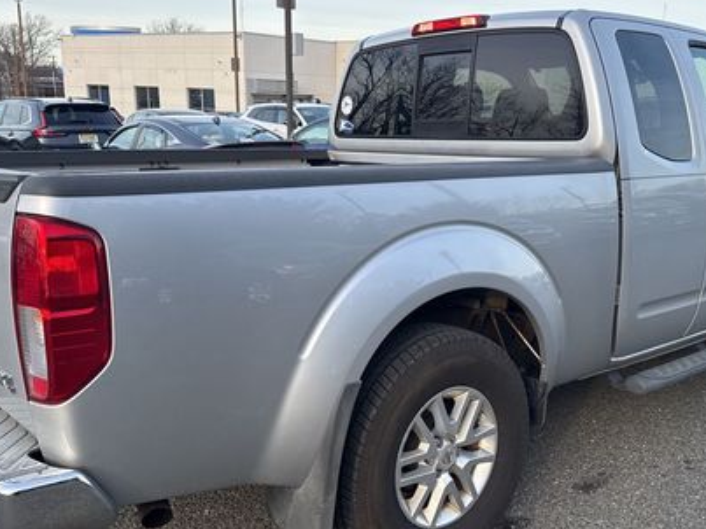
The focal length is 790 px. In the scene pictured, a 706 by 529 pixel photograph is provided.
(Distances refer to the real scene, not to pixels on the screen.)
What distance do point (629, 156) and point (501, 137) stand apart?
622 millimetres

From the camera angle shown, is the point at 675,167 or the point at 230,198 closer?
the point at 230,198

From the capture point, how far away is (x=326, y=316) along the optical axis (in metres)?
2.32

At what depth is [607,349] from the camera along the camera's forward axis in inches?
130

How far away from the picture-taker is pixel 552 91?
342 centimetres

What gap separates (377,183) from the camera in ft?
8.07

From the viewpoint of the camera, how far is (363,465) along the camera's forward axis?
246 cm

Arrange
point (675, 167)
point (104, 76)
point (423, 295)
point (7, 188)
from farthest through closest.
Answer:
point (104, 76)
point (675, 167)
point (423, 295)
point (7, 188)

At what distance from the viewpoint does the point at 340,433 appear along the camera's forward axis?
2.38m

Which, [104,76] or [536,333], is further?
[104,76]

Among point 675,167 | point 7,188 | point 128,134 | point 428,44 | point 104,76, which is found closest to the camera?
point 7,188

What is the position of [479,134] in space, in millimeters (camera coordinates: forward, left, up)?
(3753, -601, 617)

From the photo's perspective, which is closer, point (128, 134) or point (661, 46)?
point (661, 46)

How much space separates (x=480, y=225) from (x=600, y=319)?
81 cm

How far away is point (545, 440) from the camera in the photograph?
152 inches

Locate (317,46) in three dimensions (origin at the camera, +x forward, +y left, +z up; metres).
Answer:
(58.25, 2.47, 15.73)

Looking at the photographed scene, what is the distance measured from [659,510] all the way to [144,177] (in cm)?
244

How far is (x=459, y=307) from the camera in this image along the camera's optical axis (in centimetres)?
297

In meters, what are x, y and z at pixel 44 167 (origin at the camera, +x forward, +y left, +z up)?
(3.91, 1.48, 0.46)

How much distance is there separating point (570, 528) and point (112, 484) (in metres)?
1.82

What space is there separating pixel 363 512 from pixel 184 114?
40.2 ft

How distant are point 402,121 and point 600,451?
6.43ft

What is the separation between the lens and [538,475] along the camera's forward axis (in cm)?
348
